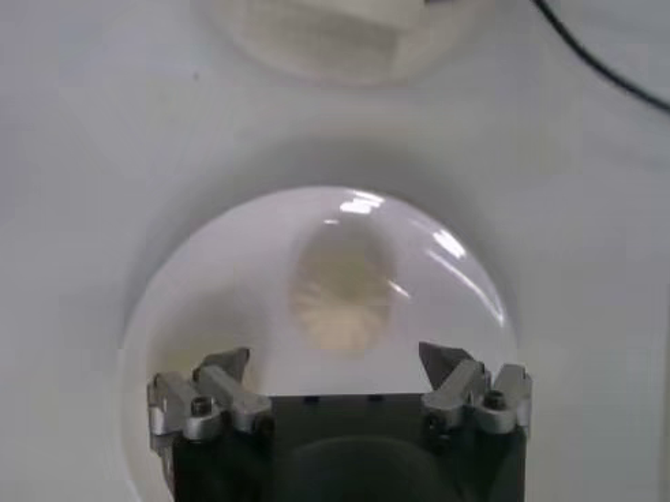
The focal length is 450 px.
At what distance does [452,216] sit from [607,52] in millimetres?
214

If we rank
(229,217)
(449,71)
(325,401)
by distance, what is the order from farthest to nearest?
1. (449,71)
2. (229,217)
3. (325,401)

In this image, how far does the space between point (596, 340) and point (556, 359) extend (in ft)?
0.141

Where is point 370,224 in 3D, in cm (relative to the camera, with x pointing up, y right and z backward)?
(2.1, 2.8, -36.0)

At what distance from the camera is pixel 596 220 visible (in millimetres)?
409

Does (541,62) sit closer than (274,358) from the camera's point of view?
No

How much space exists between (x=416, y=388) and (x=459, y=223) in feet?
0.475

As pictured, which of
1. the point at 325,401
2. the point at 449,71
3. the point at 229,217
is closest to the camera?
the point at 325,401

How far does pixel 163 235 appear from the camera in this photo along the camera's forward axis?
0.355m

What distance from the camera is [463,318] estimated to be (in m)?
0.376

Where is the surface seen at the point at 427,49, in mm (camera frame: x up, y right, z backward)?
(173, 79, -389)

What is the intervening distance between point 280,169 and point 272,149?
18mm

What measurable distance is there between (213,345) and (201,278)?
5.4 centimetres

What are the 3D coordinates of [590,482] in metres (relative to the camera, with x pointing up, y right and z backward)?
(-0.206, 0.228, -0.400)

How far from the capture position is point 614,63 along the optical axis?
1.368 feet

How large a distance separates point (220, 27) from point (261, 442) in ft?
1.115

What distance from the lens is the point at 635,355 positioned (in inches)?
16.12

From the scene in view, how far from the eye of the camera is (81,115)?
349 mm

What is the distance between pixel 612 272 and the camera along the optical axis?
0.409 m

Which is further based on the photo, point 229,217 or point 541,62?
point 541,62

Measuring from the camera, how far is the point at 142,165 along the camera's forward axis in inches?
13.96

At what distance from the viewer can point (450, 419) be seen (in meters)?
0.150

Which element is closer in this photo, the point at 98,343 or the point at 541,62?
the point at 98,343
